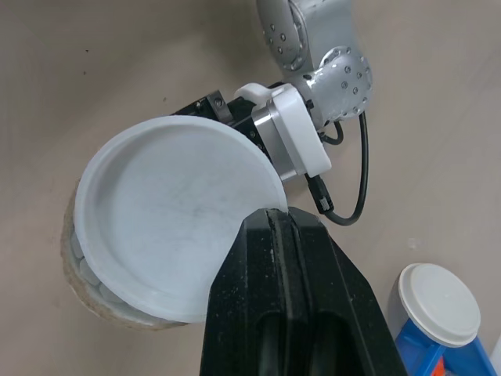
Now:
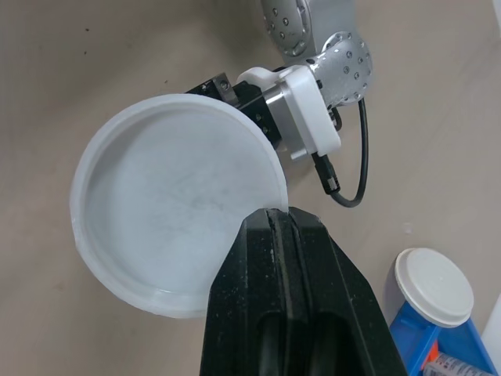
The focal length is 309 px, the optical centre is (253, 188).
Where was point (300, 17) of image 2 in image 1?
[297, 33]
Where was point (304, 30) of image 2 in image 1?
[301, 46]
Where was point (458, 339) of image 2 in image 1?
[465, 358]
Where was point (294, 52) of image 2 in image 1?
[292, 67]
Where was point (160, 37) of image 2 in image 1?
[159, 52]
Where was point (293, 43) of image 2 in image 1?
[290, 58]
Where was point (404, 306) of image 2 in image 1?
[407, 323]
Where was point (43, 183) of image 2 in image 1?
[39, 197]
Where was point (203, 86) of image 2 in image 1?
[197, 103]
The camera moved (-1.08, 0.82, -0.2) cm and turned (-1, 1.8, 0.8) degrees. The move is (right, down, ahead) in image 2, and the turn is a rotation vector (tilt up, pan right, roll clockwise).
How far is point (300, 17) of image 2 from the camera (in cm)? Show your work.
Same point in image 1: (297, 33)
Lens distortion: small
Corrected for the turn = (297, 33) rotated by (1, -1.8, -0.8) degrees = (285, 26)
Shift in x = 285 - 300 = -15 px
Pixels from centre = 285 - 253 = 32 px
Depth = (focal length · move right - pixels from centre · move ahead) / shift = (309 · (-1.08) - 32 · (-0.2)) / (-15) = (-333.72 - (-6.4)) / (-15) = -327.32 / (-15) = 21.8 cm
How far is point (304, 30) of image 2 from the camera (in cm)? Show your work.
Same point in image 1: (301, 46)
Lens distortion: small
Corrected for the turn = (301, 46) rotated by (1, -1.8, -0.8) degrees = (289, 39)
Shift in x = 289 - 304 = -15 px
Pixels from centre = 289 - 253 = 36 px
Depth = (focal length · move right - pixels from centre · move ahead) / shift = (309 · (-1.08) - 36 · (-0.2)) / (-15) = (-333.72 - (-7.2)) / (-15) = -326.52 / (-15) = 21.8 cm
